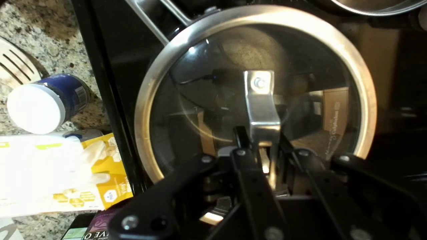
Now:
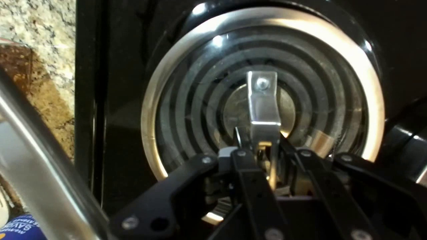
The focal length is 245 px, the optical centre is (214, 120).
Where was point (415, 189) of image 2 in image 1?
on the gripper
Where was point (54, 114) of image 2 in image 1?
out of view
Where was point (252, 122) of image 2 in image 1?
moved
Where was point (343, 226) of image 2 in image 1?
on the gripper
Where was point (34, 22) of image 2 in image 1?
out of view
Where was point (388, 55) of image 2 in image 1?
out of view
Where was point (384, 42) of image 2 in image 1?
out of view
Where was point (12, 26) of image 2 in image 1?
out of view
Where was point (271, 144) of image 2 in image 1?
moved
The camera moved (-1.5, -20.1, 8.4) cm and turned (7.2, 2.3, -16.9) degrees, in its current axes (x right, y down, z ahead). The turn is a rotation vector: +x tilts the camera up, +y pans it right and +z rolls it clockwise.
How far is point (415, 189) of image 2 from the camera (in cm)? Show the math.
In image 1: it moves with the camera, so can't triangulate
Estimated depth ≈ 9.8 cm
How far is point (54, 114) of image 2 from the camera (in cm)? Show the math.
In image 1: out of view, so can't triangulate
Estimated depth ≈ 25.9 cm
